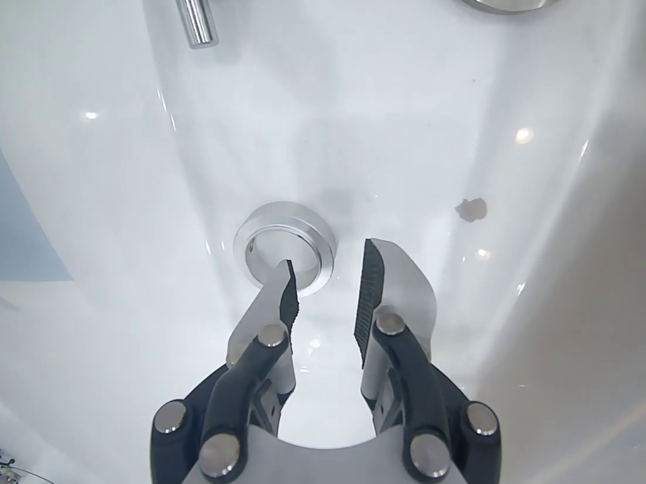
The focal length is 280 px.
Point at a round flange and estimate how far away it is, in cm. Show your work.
Pixel: (280, 231)
Opposite edges: (235, 236), (335, 257)
Apparent size = √((335 − 235)² + (257 − 236)²) = 102 px
Real size ≈ 5.3 cm
Distance from the camera = focal length × real size / apparent size = 280 × 5.3 / 102 = 14.5 cm
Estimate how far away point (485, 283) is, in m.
0.156
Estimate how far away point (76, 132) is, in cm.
13.1
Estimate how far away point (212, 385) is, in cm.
7.8
